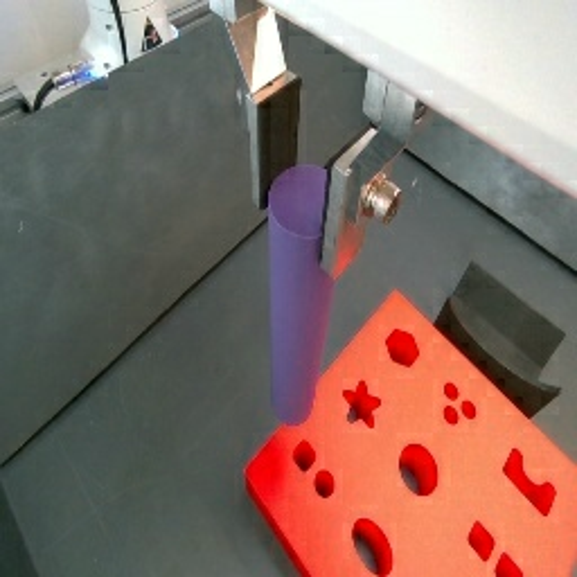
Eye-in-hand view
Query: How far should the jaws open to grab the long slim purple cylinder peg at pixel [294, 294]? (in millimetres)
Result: 31 millimetres
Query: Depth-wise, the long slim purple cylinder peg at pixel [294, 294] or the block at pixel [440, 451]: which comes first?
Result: The long slim purple cylinder peg is closest.
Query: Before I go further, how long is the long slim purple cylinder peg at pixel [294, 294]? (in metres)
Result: 0.158 metres.
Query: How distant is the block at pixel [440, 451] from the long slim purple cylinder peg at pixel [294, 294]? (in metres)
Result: About 0.233 metres.
